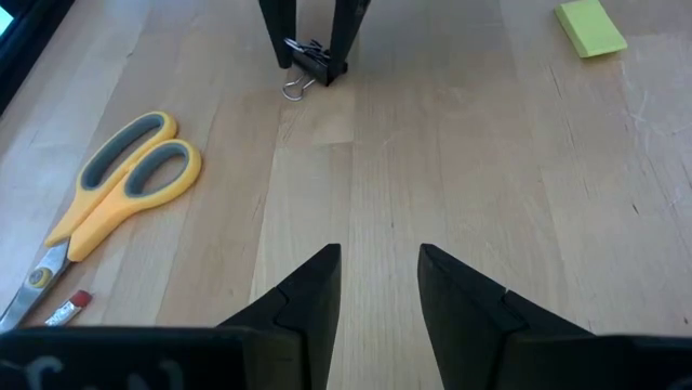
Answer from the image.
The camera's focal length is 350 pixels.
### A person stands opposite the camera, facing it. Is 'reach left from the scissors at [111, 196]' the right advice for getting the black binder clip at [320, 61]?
Yes

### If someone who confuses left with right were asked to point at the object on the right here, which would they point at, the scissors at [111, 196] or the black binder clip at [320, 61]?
The scissors

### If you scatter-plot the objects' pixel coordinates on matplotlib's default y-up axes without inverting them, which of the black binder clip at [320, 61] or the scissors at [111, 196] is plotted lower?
The black binder clip

